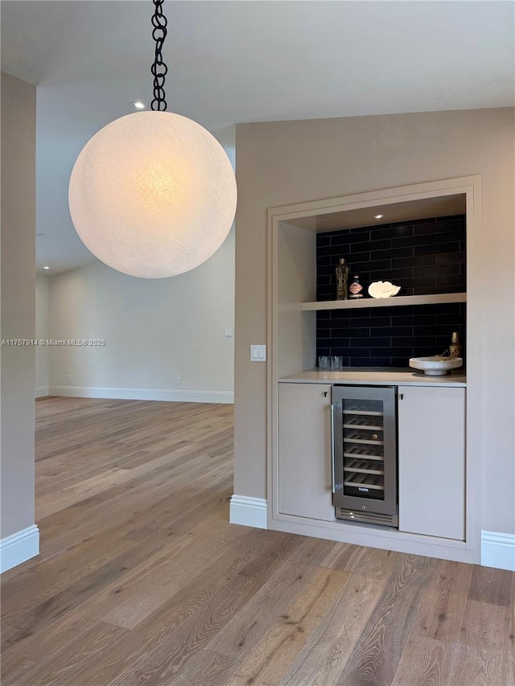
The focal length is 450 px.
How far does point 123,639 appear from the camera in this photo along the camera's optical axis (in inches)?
71.8

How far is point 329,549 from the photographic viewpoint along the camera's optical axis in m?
2.64

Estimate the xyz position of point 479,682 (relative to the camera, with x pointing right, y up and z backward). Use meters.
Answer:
(0.79, -1.21, -1.58)

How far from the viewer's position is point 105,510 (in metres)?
3.27

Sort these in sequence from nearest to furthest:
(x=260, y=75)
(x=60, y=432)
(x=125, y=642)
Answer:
(x=125, y=642)
(x=260, y=75)
(x=60, y=432)

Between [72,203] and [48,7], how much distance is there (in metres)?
1.28

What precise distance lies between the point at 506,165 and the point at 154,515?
310 cm

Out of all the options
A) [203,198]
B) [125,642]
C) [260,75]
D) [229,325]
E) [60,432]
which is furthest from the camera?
[229,325]

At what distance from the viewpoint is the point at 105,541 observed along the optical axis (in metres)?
2.75

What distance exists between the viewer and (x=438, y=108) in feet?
8.07

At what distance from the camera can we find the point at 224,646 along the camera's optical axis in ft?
5.86

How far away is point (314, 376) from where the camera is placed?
2.96 meters

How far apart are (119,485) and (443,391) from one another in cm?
277

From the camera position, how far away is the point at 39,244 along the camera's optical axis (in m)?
7.45

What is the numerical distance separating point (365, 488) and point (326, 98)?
2.29 meters

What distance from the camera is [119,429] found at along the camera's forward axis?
6.17 metres

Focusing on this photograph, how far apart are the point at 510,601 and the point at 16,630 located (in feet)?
7.24

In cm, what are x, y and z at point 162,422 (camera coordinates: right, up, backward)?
(-140, -118, -660)

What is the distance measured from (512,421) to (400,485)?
705 mm

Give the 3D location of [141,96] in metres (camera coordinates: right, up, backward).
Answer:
(-0.68, 1.44, -2.59)

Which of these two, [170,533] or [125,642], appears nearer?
[125,642]

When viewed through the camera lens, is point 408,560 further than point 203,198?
Yes

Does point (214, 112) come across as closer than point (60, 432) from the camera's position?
Yes
